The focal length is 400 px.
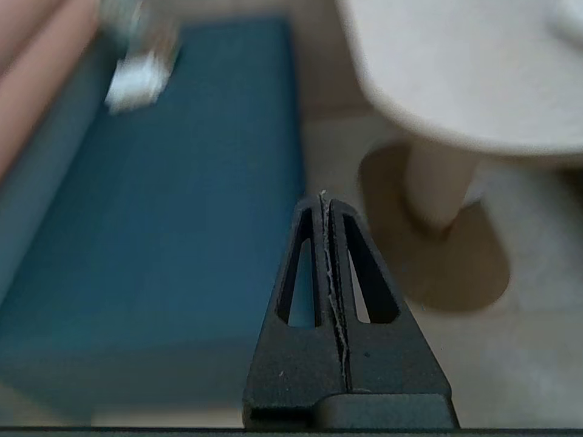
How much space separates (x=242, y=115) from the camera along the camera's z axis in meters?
0.89

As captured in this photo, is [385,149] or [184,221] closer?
[184,221]

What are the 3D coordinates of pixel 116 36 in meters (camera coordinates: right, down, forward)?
(-0.437, -0.454, 0.972)

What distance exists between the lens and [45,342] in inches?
21.54

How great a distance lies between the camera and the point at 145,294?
58.7 centimetres

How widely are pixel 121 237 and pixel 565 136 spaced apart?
2.075 ft

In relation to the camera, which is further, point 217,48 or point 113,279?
point 217,48

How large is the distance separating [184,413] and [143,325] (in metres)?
0.36

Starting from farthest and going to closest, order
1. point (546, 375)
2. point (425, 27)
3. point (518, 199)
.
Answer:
point (518, 199) > point (546, 375) > point (425, 27)

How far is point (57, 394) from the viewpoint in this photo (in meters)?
0.68

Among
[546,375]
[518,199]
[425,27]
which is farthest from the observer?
[518,199]

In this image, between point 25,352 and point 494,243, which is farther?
point 494,243

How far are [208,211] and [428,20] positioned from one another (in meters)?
0.45

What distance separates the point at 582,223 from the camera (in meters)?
1.17

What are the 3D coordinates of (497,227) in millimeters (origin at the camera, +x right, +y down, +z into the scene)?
(612, 26, 1182)

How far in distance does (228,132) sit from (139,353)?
491mm

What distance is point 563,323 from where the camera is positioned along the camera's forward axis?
97.4 cm

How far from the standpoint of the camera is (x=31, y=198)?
2.265 feet

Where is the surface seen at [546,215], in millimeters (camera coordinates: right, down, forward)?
(773, -10, 1199)

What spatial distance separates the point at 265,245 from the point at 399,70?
0.34 metres

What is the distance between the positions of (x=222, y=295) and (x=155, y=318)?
100 millimetres

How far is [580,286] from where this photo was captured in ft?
3.41

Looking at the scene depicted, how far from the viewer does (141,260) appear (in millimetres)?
633
